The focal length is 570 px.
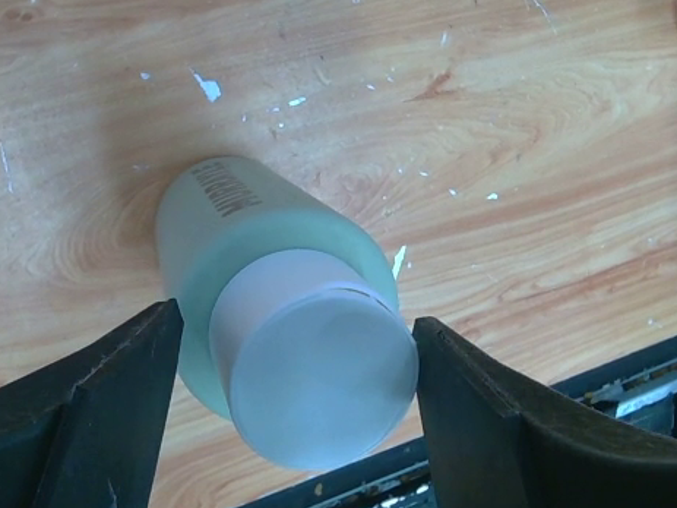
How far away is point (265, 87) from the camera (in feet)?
0.860

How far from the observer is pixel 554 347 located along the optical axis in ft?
1.230

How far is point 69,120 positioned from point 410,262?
185 millimetres

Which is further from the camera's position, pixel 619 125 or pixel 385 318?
pixel 619 125

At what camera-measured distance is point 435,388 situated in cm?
12.4

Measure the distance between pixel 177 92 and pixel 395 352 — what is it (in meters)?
0.170

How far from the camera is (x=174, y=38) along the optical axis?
0.794 feet

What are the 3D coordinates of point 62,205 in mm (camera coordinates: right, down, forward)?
(-122, -21, 243)

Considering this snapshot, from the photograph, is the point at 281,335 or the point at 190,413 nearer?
the point at 281,335

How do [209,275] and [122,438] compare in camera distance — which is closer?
[122,438]

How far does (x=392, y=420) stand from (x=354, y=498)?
0.810 feet

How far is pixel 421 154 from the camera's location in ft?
0.989

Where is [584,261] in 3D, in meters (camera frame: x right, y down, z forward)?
(0.151, 0.004, 0.363)

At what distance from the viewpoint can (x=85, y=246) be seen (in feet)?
0.826

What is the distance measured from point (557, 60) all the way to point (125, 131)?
0.230 metres

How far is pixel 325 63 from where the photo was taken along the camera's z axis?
0.884 ft

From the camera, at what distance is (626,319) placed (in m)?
0.391

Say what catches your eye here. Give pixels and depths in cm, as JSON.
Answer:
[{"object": "black base rail", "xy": [522, 482], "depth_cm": 7.6}, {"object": "olive-beige bottle", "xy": [261, 262], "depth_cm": 14.7}]
